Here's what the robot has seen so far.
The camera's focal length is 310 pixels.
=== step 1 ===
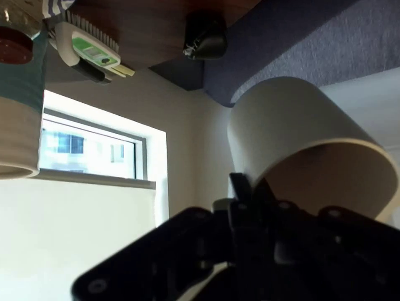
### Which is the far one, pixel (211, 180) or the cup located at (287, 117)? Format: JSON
{"estimate": "pixel (211, 180)"}

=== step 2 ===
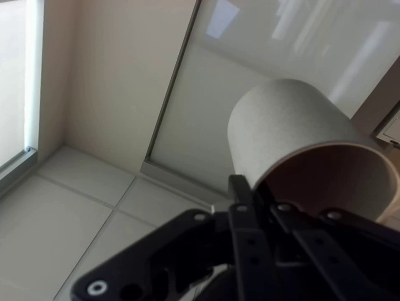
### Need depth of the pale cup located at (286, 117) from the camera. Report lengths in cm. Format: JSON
{"estimate_cm": 15.2}

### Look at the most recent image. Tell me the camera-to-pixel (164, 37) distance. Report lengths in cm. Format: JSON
{"estimate_cm": 134.7}

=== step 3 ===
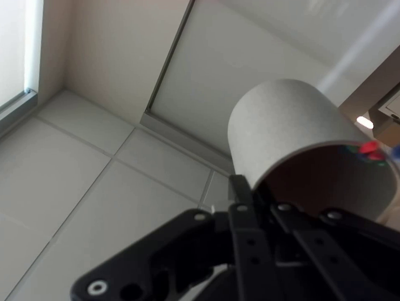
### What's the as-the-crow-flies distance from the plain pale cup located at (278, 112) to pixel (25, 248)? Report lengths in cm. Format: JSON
{"estimate_cm": 125.5}

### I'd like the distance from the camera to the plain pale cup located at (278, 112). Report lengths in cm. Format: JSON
{"estimate_cm": 16.7}

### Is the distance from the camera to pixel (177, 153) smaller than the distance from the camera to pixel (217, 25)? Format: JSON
{"estimate": false}

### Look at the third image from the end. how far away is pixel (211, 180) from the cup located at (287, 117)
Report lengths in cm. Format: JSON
{"estimate_cm": 138.6}

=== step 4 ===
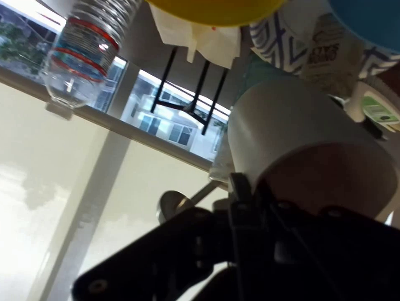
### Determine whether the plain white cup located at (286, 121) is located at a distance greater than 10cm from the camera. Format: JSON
{"estimate": true}

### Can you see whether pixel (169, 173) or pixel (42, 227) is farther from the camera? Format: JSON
{"estimate": "pixel (169, 173)"}

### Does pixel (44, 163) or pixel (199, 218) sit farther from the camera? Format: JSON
{"estimate": "pixel (44, 163)"}

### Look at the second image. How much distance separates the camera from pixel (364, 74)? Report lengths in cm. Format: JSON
{"estimate_cm": 124.0}

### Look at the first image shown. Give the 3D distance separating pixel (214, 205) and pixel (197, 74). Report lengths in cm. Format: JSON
{"estimate_cm": 140.6}

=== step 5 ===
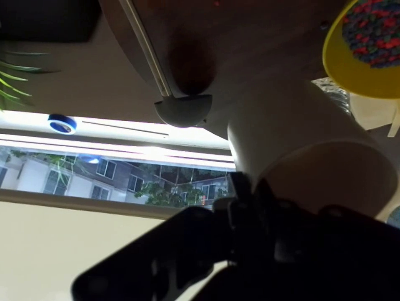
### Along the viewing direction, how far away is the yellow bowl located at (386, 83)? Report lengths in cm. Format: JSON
{"estimate_cm": 34.9}

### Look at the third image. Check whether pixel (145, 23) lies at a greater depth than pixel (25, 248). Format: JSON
{"estimate": true}

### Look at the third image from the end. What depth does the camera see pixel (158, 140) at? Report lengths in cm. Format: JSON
{"estimate_cm": 174.9}

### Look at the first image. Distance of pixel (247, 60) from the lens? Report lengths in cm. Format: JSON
{"estimate_cm": 120.9}

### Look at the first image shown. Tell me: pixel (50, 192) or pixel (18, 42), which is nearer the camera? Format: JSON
{"estimate": "pixel (18, 42)"}

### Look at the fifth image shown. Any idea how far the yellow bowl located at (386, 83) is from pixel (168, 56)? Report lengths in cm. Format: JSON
{"estimate_cm": 27.3}

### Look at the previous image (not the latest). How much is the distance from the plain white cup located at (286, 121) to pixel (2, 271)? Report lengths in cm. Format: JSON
{"estimate_cm": 100.9}

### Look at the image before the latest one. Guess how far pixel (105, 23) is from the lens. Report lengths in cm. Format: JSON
{"estimate_cm": 33.3}

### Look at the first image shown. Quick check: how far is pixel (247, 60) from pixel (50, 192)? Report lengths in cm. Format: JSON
{"estimate_cm": 87.5}

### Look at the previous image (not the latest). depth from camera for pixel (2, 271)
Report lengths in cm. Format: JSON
{"estimate_cm": 87.1}

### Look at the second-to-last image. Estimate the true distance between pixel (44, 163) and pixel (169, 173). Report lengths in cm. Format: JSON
{"estimate_cm": 39.3}

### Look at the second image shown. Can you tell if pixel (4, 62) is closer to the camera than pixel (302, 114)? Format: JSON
{"estimate": false}

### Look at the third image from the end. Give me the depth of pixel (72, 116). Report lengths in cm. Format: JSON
{"estimate_cm": 160.2}

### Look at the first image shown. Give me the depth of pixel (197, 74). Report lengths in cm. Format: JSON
{"estimate_cm": 148.9}

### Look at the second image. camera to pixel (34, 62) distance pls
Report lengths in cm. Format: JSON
{"estimate_cm": 130.9}

